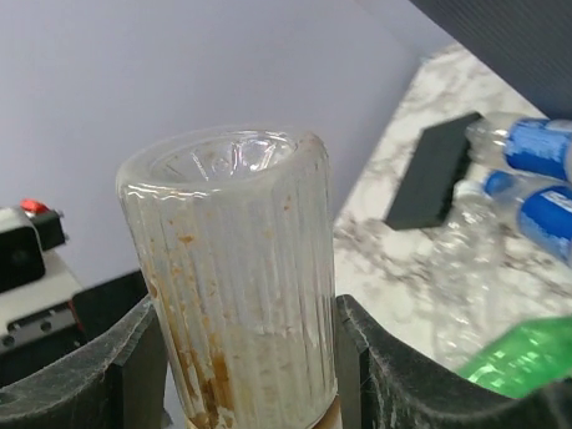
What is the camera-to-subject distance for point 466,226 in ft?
1.860

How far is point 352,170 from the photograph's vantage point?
2.971ft

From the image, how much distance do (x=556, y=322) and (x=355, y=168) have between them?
56.9cm

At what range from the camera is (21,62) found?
69.0 cm

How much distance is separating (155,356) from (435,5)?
0.387 m

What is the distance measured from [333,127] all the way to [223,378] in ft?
2.627

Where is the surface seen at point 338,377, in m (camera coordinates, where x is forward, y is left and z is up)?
(0.122, -0.013, -0.041)

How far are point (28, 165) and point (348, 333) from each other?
0.711 meters

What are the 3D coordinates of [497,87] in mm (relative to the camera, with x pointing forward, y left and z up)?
(669, -286, 170)

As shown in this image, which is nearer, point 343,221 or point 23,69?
point 23,69

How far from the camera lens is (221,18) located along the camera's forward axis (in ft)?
2.623

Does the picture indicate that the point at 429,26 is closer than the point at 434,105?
No

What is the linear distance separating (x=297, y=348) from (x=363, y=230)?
64.5 cm

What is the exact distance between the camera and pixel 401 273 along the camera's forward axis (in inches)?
24.39

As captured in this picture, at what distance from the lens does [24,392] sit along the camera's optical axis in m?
0.077

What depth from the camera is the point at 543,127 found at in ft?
1.538

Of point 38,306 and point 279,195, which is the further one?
point 38,306

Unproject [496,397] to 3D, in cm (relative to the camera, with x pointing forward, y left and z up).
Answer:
(7.1, -3.1, -2.7)

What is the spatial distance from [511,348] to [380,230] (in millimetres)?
353

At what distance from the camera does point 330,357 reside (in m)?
0.131

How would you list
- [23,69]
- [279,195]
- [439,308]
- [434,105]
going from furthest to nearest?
[434,105] > [23,69] > [439,308] > [279,195]

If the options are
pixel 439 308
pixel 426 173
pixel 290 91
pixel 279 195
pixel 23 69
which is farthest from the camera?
pixel 290 91

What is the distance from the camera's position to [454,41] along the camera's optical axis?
858mm
